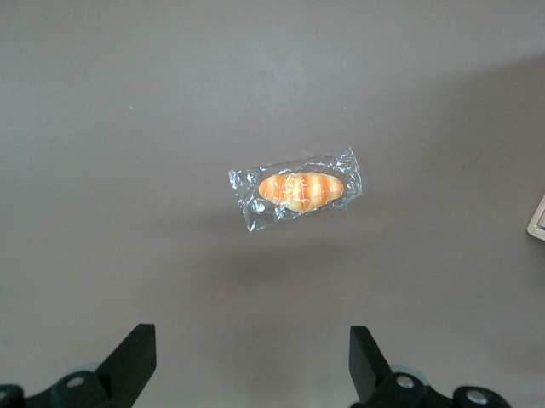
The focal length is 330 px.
[request] Give me the depth of the spot at pixel (461, 31).
[reply] About 486 mm
[request] How far back from the lens is the spot at pixel (233, 136)?
[reply] About 513 mm
[request] Tell me the distance from the viewpoint to the spot at pixel (252, 163).
[reply] About 520 mm
[request] From the camera, how far is the spot at pixel (233, 130)?
[reply] About 511 mm
[request] Measure how far the spot at pixel (257, 358) and the spot at pixel (35, 389) are from each other.
[reply] About 402 mm
